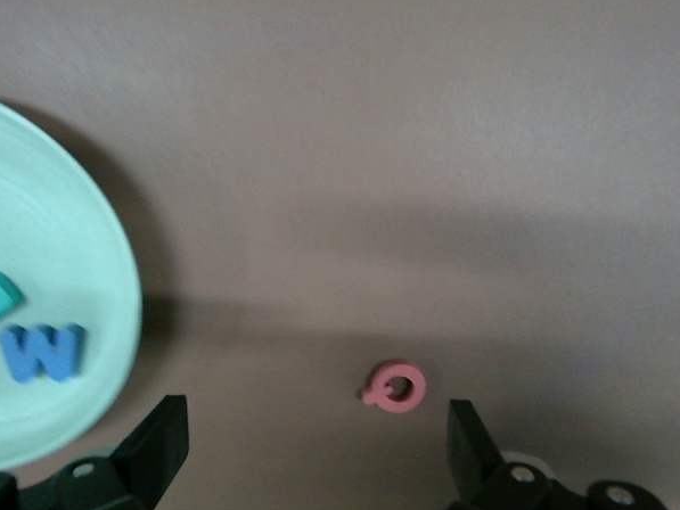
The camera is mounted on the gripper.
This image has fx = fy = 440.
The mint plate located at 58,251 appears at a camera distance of 233 millimeters.
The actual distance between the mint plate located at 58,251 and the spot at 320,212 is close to 140 millimeters.
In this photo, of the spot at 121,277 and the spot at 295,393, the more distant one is the spot at 295,393.
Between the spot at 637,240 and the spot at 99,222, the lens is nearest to the spot at 99,222.
